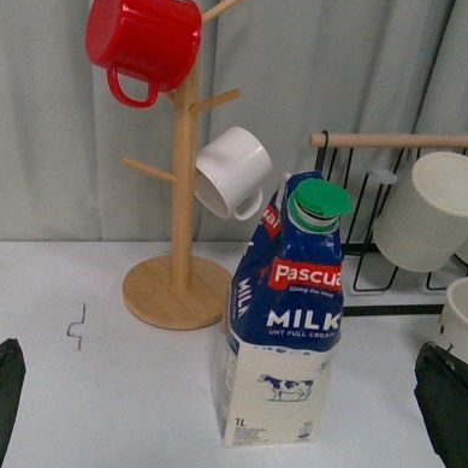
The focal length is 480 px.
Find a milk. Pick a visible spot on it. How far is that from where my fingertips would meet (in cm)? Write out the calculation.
Where the fingertips would meet: pixel (208, 345), depth ≈ 10.2 cm
Milk: pixel (282, 310), depth ≈ 29.5 cm
Forward = object depth - fingertip depth = 29.5 - 10.2 = 19.3 cm
Right of the fingertips ≈ 6.2 cm
Down from the fingertips ≈ 2.0 cm
Straight-line distance = sqrt(forward^2 + right^2 + down^2) = sqrt(19.3^2 + 6.2^2 + 2.0^2) = 20.4 cm
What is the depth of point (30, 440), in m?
0.38
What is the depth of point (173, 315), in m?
0.49
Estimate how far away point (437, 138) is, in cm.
47.7
